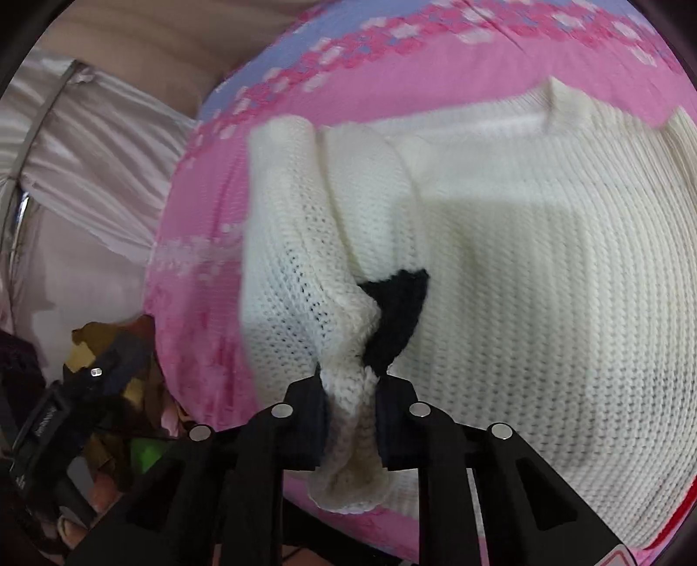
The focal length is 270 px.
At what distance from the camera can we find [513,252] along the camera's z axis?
0.121 metres

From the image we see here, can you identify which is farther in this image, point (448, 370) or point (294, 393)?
point (448, 370)

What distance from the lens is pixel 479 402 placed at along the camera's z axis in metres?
0.119

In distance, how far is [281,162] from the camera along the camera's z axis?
126 millimetres

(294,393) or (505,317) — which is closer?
(294,393)

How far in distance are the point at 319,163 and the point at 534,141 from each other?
0.132m

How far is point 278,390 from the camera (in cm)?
11.8

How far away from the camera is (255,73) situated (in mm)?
357

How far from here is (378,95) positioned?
195mm

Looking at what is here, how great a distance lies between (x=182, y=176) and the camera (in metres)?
0.451

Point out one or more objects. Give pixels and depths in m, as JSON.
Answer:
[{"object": "small cream knit sweater", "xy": [545, 270], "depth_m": 0.112}]

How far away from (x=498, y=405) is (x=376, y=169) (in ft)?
0.444

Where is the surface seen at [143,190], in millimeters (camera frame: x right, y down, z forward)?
(-489, -237, 462)

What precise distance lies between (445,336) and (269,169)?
0.127 metres

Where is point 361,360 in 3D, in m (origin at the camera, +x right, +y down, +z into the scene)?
(0.003, 0.026, 0.099)

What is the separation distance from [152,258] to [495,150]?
2.122 feet

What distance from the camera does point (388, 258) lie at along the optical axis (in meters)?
0.117
